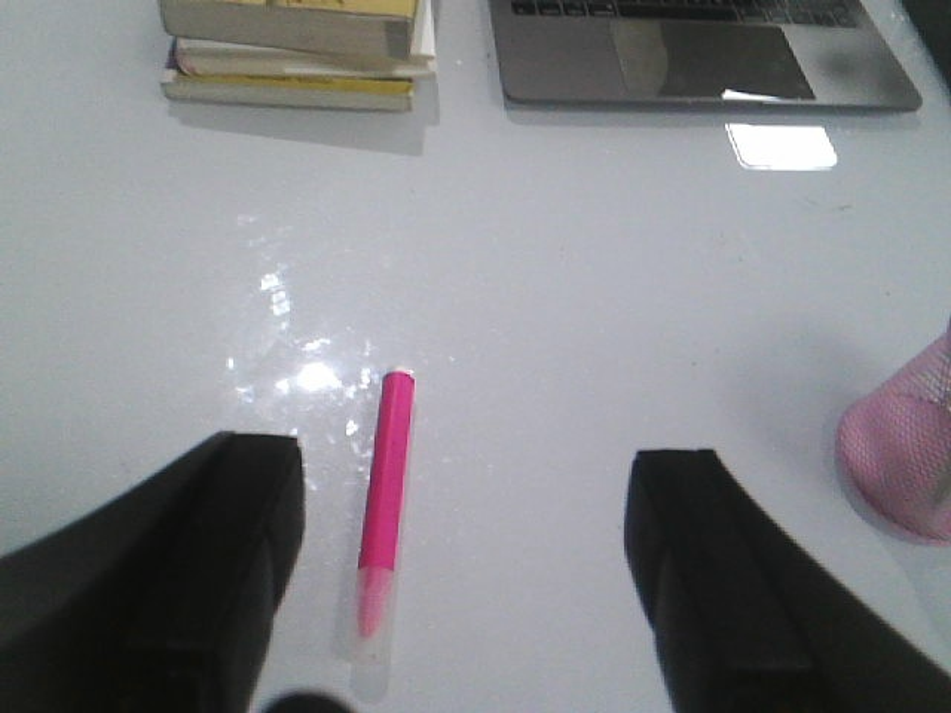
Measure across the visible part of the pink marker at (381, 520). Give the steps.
Actual size: about 11.9 cm
Edges: (368, 640), (398, 370)
Size in pixels = sqrt((398 - 368)^2 + (640 - 370)^2) = 272 px
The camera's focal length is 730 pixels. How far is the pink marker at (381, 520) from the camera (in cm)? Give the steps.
Depth = focal length * actual size / size in pixels = 730 * 11.9 / 272 = 31.9 cm
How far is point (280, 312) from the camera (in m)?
0.381
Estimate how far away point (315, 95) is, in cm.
45.9
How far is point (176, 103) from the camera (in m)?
0.457
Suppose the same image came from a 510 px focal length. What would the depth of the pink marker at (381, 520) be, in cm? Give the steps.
Depth = focal length * actual size / size in pixels = 510 * 11.9 / 272 = 22.3 cm
